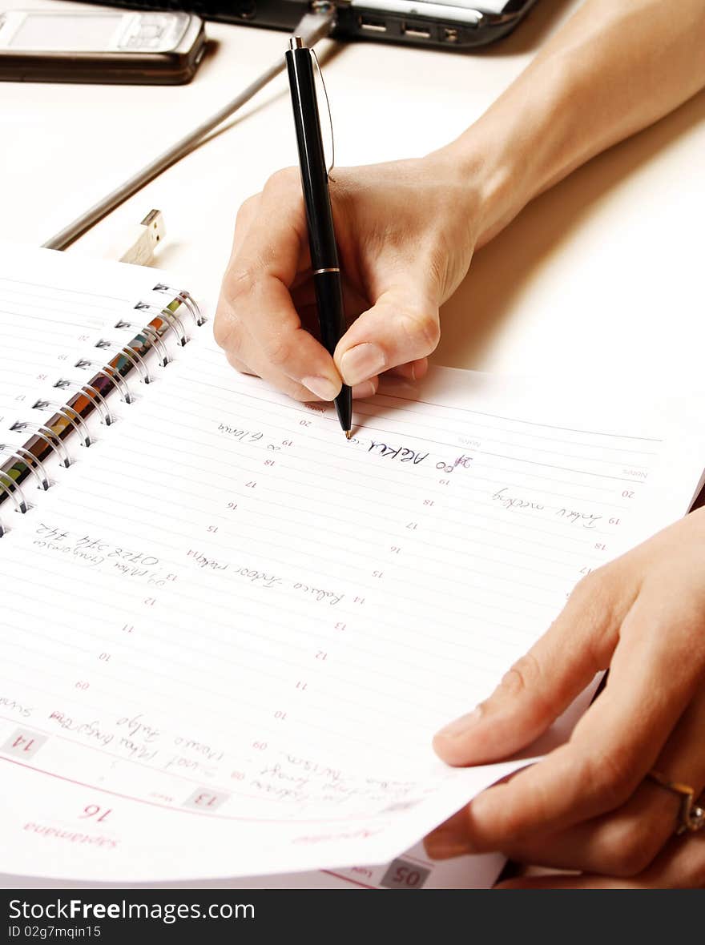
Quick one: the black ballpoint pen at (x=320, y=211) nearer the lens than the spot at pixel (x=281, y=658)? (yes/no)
No
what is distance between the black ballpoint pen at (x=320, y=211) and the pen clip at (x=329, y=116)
4.7 cm
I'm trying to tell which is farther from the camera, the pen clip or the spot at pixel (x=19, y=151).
The spot at pixel (x=19, y=151)
